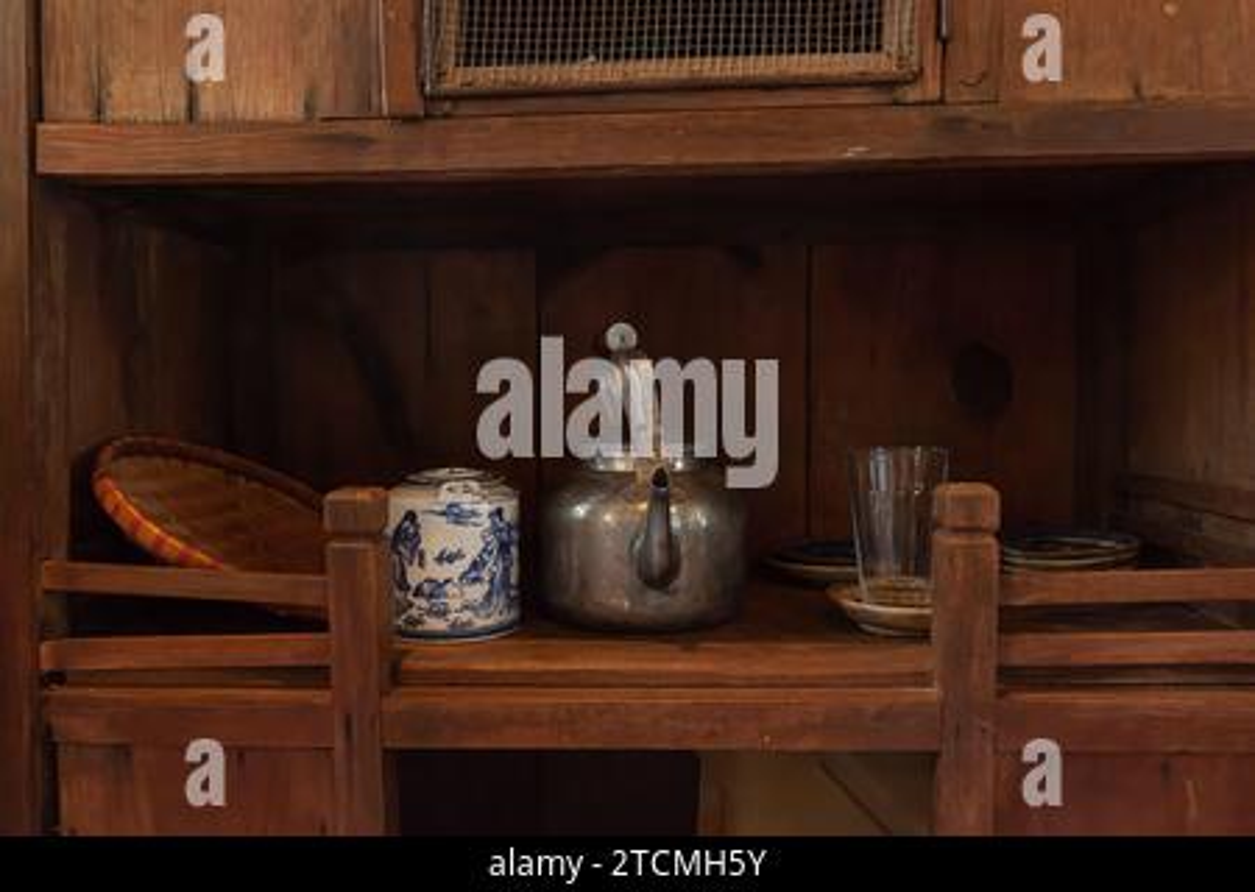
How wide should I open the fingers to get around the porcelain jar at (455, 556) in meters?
0.11

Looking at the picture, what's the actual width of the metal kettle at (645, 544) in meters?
0.17

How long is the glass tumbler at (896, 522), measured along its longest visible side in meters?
0.14

